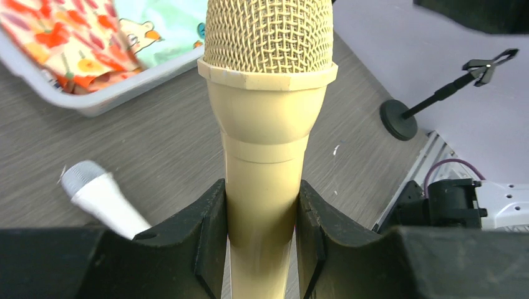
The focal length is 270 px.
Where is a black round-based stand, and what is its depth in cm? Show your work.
Pixel: (401, 127)
Endpoints: (386, 101), (410, 139)
Span in pixels = sqrt((410 - 386)^2 + (139 - 101)^2) = 45 px
True span ≈ 10.6 cm
Distance = focal length * true span / span in pixels = 270 * 10.6 / 45 = 63.6 cm
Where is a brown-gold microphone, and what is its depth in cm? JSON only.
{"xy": [267, 68], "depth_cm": 7.8}
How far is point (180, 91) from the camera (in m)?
0.446
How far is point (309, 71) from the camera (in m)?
0.082
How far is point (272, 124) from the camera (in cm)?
8.6
